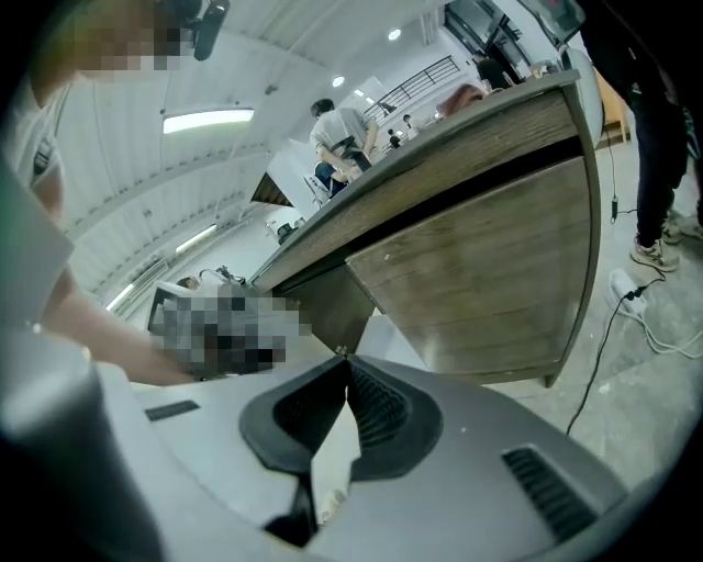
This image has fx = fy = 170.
Is distance camera to pixel [321, 294] smaller than 40 cm? Yes or no?

No.

Find the distance between pixel [419, 322] and the camera. (Unit: cm)

About 31.7 cm.

Distance between pixel [361, 227] and pixel [502, 235] please
(Unit: cm)

About 18.9 cm.

